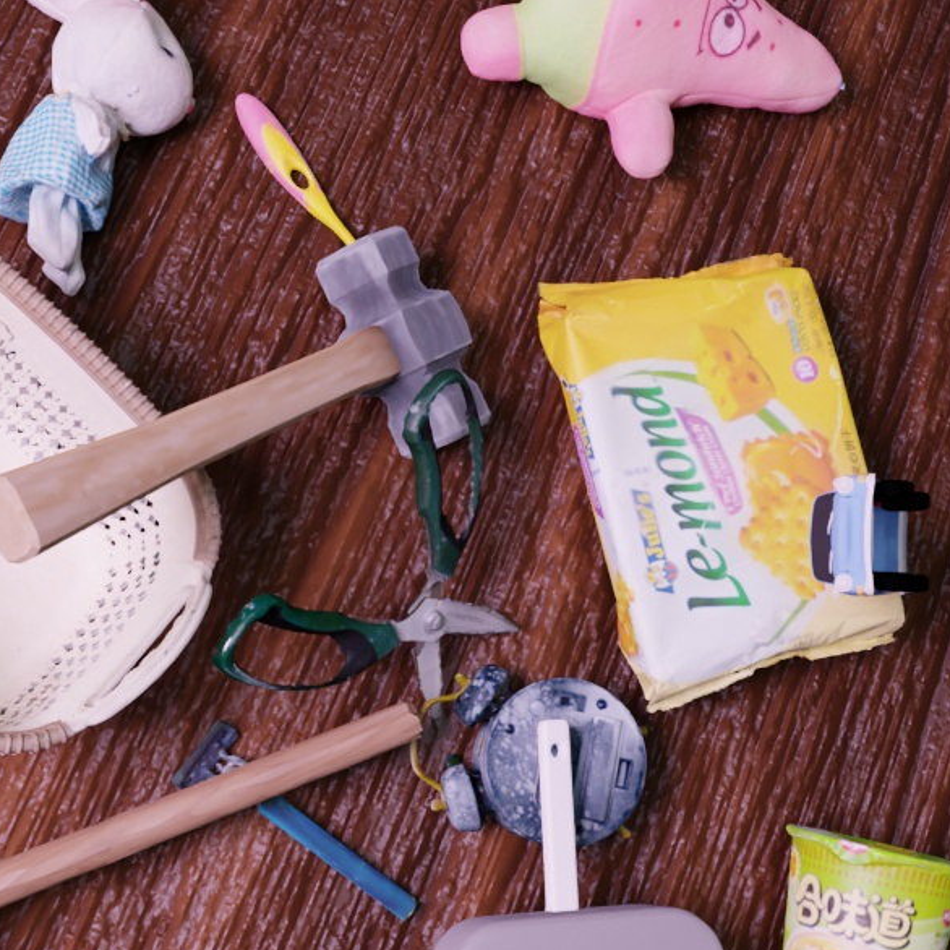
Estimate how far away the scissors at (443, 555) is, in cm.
75.6
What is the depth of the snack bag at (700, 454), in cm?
83.4
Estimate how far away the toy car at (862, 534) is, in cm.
73.8
